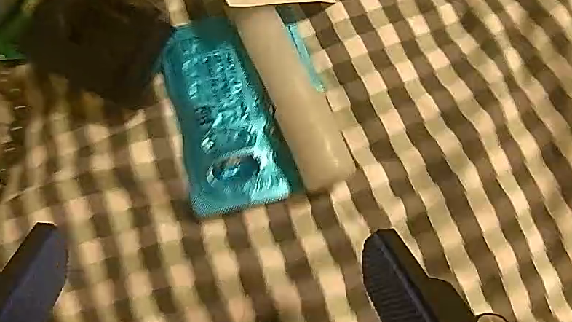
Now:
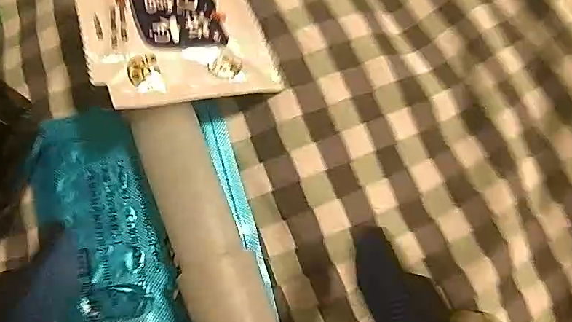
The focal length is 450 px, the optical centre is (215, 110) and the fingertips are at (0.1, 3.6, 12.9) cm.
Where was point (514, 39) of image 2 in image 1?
out of view
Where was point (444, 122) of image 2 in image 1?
[448, 25]
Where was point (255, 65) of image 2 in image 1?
out of view
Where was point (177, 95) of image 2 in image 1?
[268, 0]
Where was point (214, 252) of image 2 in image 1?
[298, 95]
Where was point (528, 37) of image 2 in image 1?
out of view
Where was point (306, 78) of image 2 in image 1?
out of view
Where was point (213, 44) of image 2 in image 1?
out of view
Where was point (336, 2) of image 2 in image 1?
out of view
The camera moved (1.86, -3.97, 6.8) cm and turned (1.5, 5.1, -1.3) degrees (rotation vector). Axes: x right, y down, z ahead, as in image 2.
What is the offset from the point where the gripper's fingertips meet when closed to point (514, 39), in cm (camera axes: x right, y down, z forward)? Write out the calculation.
Same point in image 1: out of view, so can't triangulate
Estimated depth ≈ 14.6 cm
Right of the camera ≈ 11.7 cm
Down from the camera ≈ -2.8 cm
From the fingertips = (right, down, depth) - fingertips = (11.7, -2.8, 14.6) - (0.1, 3.6, 12.9) = (11.6, -6.4, 1.7) cm
Between the fingers? no
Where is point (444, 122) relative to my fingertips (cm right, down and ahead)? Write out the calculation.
Same point in image 1: (448, 25)
Lens distortion: too large to triangulate
Estimated depth ≈ 14.3 cm
Right of the camera ≈ 8.0 cm
Down from the camera ≈ 0.4 cm
From the fingertips = (right, down, depth) - fingertips = (8.0, 0.4, 14.3) - (0.1, 3.6, 12.9) = (7.9, -3.2, 1.4) cm
Between the fingers? no
